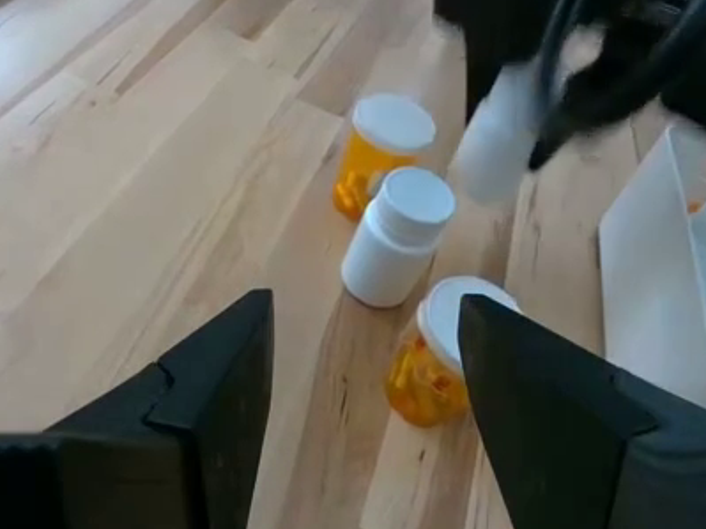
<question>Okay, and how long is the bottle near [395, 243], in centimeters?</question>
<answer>8 centimeters</answer>
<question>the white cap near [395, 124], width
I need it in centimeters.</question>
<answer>5 centimeters</answer>
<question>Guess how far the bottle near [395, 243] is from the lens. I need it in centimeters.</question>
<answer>27 centimeters</answer>
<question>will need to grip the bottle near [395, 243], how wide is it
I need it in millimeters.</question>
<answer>38 millimeters</answer>
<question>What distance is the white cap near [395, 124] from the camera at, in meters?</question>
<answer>0.31 meters</answer>
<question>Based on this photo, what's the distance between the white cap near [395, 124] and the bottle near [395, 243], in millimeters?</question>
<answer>73 millimeters</answer>
